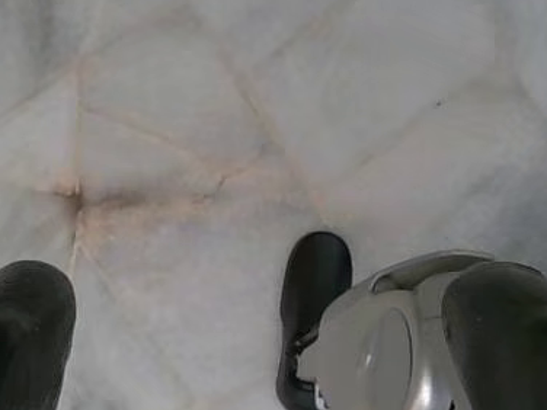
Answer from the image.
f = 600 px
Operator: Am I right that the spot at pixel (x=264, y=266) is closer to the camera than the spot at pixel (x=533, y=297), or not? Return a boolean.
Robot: false
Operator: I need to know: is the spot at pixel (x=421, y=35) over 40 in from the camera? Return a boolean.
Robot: false
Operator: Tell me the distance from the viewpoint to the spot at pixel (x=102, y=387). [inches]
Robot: 24.2 in
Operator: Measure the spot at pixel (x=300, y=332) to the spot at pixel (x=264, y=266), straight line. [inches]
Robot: 3.3 in
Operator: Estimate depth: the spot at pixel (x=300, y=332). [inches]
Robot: 23.0 in
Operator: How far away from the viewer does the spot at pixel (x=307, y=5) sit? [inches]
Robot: 25.4 in
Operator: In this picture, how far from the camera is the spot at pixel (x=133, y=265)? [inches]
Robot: 24.5 in
